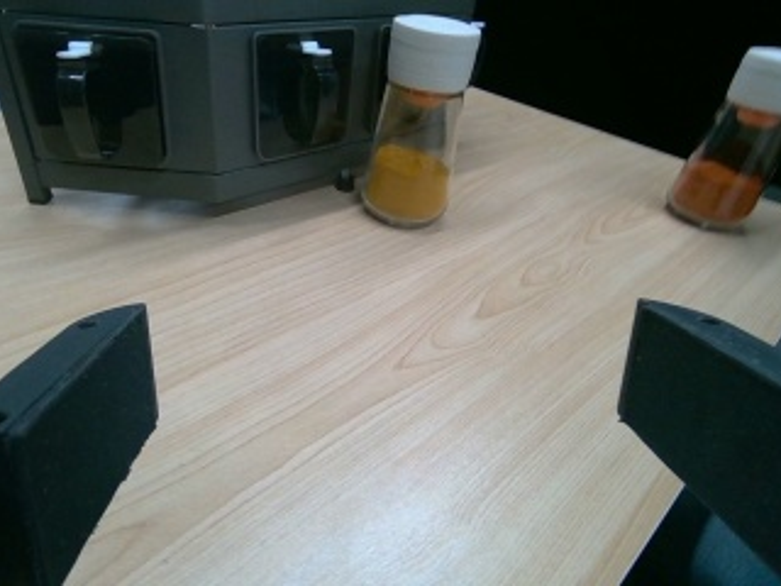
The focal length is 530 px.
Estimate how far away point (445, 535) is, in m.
0.209
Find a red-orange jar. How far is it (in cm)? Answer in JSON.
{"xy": [752, 137], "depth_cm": 42.6}
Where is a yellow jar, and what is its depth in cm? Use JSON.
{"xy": [421, 120], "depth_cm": 37.1}
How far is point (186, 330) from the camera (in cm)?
29.5
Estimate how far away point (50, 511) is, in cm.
6.5
